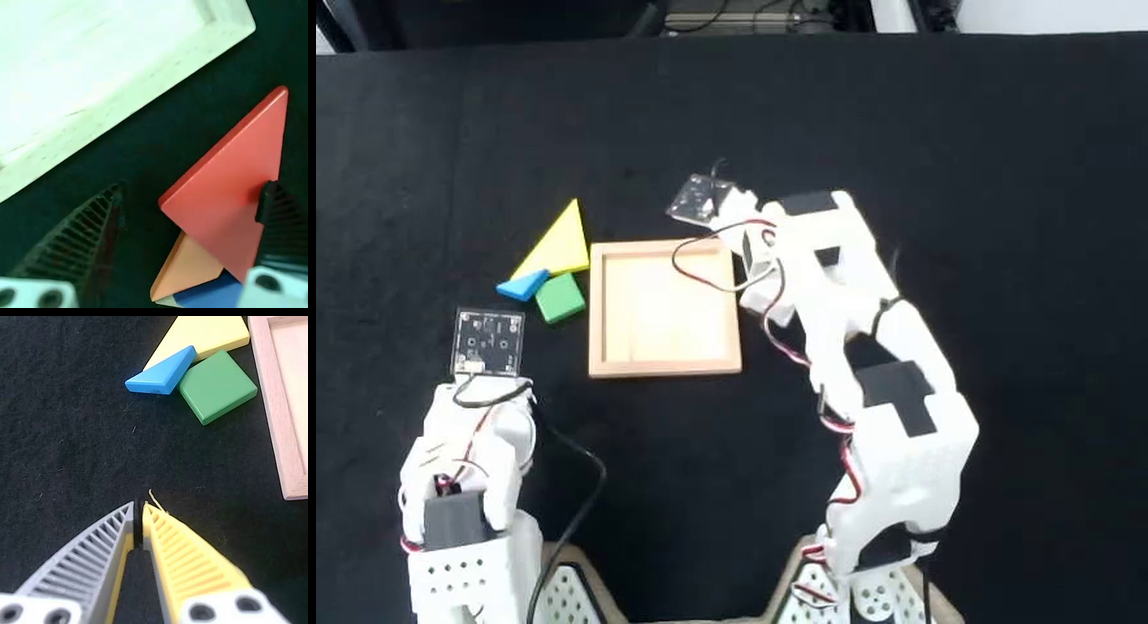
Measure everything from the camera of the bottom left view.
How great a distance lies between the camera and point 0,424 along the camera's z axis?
20.2 cm

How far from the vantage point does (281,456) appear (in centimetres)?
15.0

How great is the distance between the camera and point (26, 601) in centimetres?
7.5

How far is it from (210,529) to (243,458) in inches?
1.72

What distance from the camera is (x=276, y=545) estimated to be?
0.15 meters

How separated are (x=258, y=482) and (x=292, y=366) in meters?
0.07

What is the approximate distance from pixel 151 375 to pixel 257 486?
0.09 m

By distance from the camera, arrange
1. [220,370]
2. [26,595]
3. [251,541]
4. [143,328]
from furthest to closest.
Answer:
[143,328] > [220,370] > [251,541] > [26,595]

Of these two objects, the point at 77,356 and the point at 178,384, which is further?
the point at 77,356

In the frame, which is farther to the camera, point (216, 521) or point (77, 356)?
point (77, 356)

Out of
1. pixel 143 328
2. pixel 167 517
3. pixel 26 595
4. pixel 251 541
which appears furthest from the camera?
pixel 143 328

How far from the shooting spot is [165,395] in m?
0.18

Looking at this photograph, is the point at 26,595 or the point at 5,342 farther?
the point at 5,342

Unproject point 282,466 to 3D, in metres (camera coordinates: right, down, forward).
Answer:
(0.065, -0.002, 0.149)

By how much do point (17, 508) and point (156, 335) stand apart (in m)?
0.14

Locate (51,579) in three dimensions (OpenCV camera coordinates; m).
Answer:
(-0.030, 0.032, 0.087)

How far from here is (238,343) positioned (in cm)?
18.1

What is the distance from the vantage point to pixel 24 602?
0.07 meters

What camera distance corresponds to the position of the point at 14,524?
0.18 m

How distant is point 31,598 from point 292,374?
0.554ft

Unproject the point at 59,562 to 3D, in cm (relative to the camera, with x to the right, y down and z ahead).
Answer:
(-3.0, 3.0, 9.4)

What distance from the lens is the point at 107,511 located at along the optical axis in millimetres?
168

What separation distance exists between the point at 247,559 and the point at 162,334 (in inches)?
5.98
